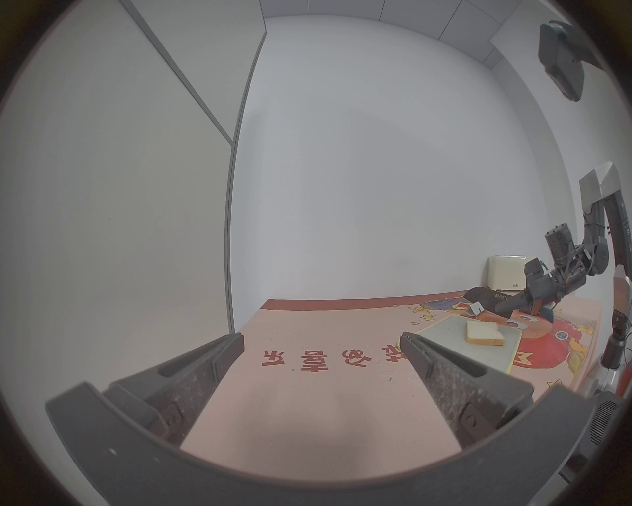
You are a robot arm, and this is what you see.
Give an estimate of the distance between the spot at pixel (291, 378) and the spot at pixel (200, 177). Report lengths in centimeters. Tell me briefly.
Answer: Straight line: 33.1 cm.
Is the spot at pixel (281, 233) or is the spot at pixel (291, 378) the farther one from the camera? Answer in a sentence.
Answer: It would be the spot at pixel (281, 233).
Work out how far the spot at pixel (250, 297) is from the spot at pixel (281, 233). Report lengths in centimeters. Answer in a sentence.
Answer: It comes to 27.0 cm.
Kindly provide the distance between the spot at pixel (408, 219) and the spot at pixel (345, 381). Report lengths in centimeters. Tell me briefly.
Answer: Around 62.5 cm, point to point.
